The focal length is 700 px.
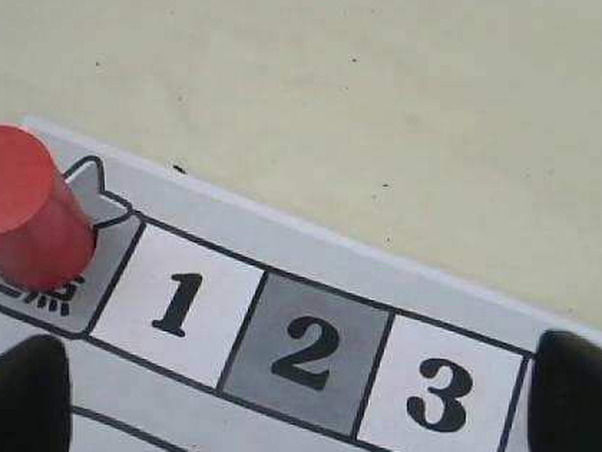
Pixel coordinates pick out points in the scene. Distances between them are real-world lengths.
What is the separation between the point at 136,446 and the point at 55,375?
4.75 inches

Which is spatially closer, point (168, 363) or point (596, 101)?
point (168, 363)

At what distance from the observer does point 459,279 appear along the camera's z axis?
25.1 cm

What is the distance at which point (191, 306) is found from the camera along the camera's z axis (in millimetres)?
240

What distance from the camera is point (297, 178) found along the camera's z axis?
26.0cm

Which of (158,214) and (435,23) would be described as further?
(435,23)

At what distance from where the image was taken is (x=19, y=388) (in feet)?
0.32

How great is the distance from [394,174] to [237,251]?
66mm

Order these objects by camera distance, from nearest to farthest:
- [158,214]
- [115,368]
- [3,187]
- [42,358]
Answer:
[42,358] < [3,187] < [115,368] < [158,214]

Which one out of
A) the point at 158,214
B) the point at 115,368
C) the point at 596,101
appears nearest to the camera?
the point at 115,368

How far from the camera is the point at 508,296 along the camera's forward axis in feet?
0.82

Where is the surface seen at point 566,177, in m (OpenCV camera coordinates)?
(0.099, -0.018, 0.269)

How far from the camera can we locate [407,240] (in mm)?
255

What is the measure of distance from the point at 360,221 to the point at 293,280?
3.3 centimetres

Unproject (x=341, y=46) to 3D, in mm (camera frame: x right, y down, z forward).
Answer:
(16, -72, 282)

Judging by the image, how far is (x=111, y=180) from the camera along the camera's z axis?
0.25m

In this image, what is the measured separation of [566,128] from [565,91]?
17 mm

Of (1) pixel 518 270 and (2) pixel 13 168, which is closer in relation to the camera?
(2) pixel 13 168

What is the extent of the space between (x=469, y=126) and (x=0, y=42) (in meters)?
0.18

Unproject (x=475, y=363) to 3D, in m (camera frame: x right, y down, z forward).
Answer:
(0.058, 0.046, 0.240)

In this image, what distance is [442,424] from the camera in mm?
232

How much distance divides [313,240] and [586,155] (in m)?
0.11

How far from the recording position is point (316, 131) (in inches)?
10.54
